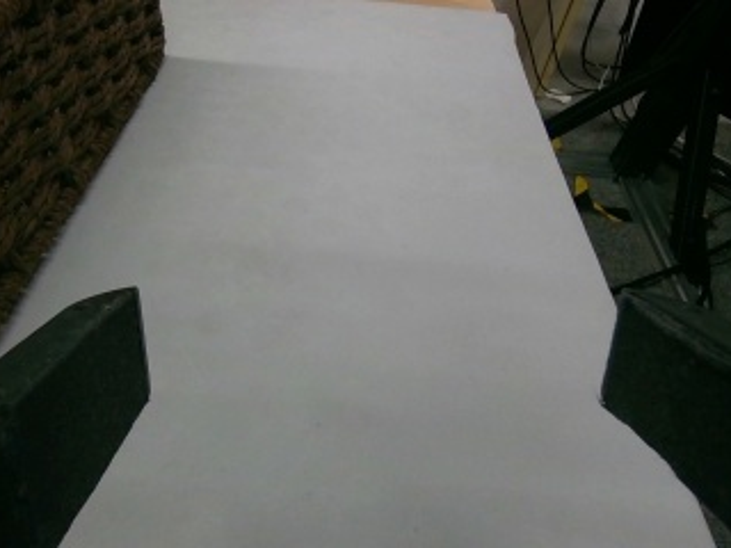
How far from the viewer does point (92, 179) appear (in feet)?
0.698

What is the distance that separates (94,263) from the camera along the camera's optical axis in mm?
182

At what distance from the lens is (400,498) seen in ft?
0.458

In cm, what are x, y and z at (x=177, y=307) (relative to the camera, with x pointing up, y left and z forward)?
(-1.2, 6.8, 17.4)

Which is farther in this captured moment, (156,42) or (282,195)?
(156,42)

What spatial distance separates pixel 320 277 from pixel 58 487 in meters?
0.132

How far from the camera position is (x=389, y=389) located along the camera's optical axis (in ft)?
0.532

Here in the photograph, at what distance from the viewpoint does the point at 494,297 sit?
192 millimetres

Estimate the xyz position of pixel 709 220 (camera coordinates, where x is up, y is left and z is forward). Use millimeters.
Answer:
(128, -814, 1232)

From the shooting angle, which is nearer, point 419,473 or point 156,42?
point 419,473

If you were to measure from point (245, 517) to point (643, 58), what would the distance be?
54.13 inches

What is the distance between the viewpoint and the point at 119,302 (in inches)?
3.10

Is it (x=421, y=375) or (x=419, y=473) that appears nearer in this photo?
(x=419, y=473)

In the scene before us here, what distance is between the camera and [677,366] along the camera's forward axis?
0.242 feet

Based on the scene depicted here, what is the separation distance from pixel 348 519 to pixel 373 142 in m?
0.178

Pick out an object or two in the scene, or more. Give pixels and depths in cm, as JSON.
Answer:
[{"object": "table", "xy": [362, 229], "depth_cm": 21.0}]

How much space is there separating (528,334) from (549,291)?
25 mm

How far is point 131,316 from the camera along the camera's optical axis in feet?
0.269
